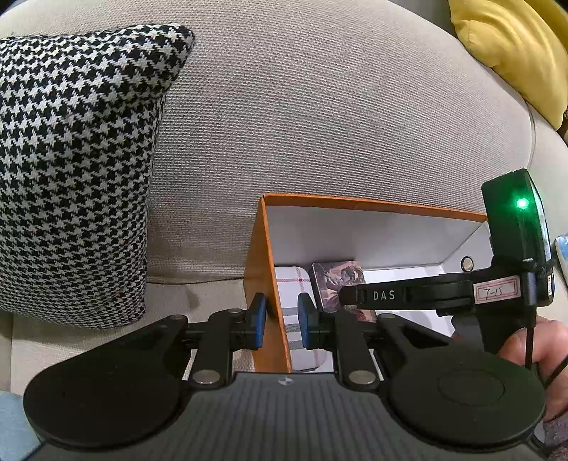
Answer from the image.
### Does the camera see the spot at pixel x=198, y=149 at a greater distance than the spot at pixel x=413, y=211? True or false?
false

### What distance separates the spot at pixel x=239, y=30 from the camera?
13.3 centimetres

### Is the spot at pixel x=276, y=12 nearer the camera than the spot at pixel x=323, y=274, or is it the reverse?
the spot at pixel x=276, y=12

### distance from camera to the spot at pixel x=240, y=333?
9.3 centimetres

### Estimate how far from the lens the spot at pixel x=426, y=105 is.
18.5 centimetres

